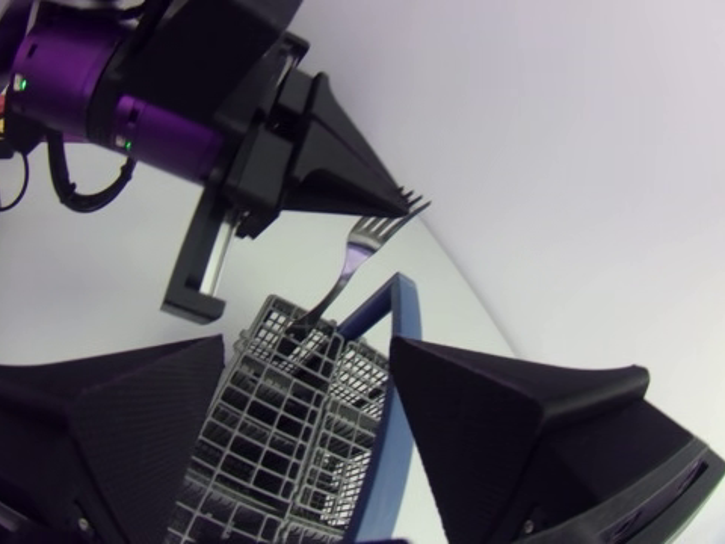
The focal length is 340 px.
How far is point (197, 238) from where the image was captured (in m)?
0.11

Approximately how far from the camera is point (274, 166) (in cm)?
12.3

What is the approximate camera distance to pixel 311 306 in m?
0.47

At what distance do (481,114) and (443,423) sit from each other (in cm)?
83.5

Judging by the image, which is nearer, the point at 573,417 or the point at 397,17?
the point at 573,417

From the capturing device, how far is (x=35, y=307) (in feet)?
0.75

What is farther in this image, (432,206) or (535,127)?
(432,206)

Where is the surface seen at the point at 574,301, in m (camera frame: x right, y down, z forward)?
(0.454, 0.067, 0.629)

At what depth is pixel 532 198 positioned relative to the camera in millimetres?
685

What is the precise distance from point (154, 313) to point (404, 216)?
0.29 m

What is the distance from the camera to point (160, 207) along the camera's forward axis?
1.374 ft

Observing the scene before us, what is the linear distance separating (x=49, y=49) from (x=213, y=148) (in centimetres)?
9.5

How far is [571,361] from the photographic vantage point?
2.065 feet

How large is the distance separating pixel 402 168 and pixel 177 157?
2.852 ft

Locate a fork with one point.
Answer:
(355, 248)

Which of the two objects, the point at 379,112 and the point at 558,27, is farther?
the point at 379,112

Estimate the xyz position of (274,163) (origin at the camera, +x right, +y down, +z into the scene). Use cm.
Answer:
(-3.3, -4.1, 12.3)

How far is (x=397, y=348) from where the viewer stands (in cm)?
10.5
